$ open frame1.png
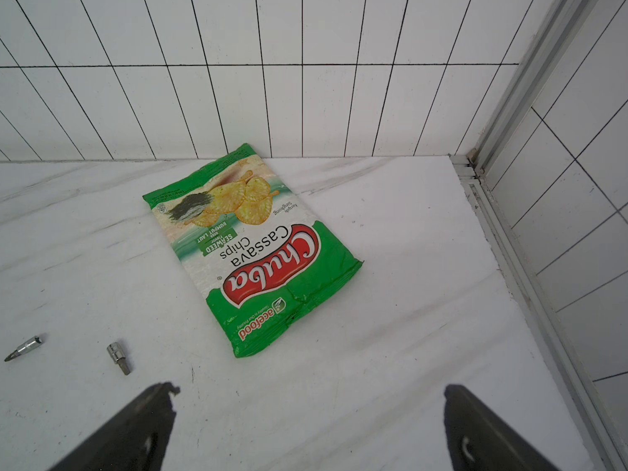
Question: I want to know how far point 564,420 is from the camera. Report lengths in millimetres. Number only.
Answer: 277

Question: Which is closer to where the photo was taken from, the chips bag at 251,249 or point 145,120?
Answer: chips bag at 251,249

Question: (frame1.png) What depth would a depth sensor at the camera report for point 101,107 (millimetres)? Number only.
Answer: 424

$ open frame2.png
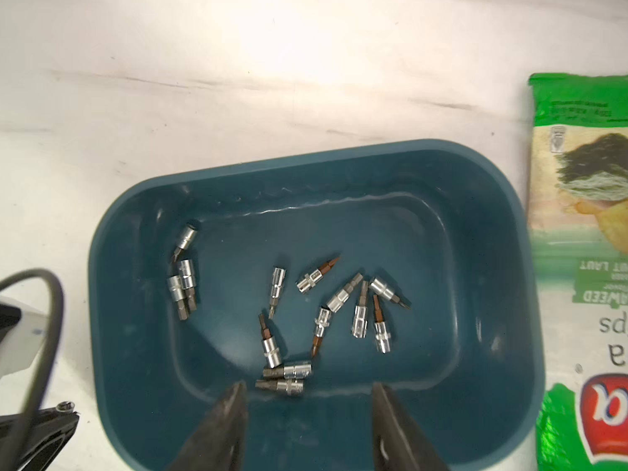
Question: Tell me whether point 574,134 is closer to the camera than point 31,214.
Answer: yes

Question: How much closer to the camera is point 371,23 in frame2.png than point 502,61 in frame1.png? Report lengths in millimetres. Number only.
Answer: 188

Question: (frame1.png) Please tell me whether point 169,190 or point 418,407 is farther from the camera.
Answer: point 169,190

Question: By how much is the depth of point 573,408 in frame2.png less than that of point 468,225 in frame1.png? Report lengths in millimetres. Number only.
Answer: 233

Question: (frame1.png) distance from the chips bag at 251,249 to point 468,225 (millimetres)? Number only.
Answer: 315

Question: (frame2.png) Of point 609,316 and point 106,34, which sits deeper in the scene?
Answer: point 106,34

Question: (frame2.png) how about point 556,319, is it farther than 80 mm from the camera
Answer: yes

